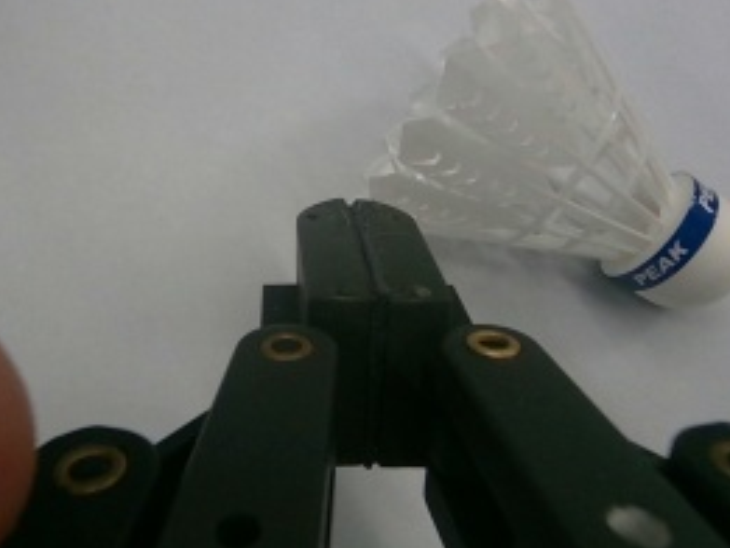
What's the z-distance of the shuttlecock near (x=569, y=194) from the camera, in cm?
Approx. 11.9 cm.
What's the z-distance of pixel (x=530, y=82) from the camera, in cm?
Approx. 10.8 cm.
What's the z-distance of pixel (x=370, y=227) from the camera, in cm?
Approx. 10.5 cm.
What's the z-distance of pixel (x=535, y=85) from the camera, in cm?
Approx. 10.9 cm.
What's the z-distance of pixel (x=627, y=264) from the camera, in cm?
Approx. 13.1 cm.
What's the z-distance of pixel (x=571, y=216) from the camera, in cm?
Approx. 12.3 cm.
